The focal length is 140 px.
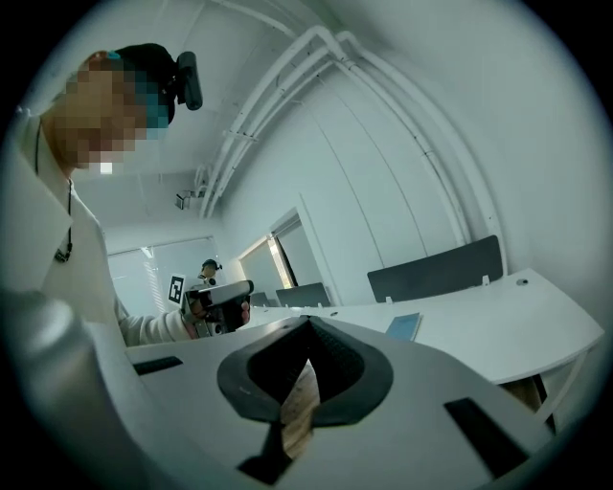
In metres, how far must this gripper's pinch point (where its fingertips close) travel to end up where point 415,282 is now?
0.911

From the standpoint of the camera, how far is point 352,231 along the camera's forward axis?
1075 millimetres

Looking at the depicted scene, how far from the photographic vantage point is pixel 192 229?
230.2 centimetres

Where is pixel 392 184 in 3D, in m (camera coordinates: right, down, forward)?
(0.550, -0.405, 0.841)

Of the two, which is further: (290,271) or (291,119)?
(290,271)

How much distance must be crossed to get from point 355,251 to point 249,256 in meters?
1.944

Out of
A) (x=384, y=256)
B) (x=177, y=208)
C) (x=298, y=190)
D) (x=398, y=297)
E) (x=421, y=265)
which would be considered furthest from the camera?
(x=177, y=208)

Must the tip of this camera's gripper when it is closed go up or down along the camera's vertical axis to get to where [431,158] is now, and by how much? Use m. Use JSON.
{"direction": "up", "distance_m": 0.538}

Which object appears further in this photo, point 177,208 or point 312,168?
point 177,208

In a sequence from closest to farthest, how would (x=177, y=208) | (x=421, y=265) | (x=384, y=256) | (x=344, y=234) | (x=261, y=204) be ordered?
1. (x=421, y=265)
2. (x=384, y=256)
3. (x=344, y=234)
4. (x=261, y=204)
5. (x=177, y=208)

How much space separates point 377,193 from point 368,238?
326 mm

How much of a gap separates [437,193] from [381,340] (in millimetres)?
1008

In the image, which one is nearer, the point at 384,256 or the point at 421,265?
the point at 421,265

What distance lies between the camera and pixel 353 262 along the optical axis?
111.0 cm

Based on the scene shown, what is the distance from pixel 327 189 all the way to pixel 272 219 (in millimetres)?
793

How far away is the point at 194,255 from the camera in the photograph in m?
2.246

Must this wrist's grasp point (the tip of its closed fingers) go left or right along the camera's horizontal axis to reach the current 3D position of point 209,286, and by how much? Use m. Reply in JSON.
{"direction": "left", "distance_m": 0.212}

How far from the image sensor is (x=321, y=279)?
1.584m

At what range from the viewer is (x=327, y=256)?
1263 millimetres

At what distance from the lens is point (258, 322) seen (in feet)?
4.628

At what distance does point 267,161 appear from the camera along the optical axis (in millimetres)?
1587

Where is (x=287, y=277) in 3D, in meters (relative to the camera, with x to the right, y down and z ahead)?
(-0.285, 0.427, 1.886)

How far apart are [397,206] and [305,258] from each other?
1.132 m

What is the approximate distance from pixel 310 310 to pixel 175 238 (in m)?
2.657

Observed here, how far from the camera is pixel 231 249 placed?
2.637m

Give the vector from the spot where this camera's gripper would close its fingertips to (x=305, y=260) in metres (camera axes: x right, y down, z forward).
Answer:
(-0.042, 0.133, 1.592)

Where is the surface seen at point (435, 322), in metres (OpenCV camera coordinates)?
(0.567, 0.351, 0.479)
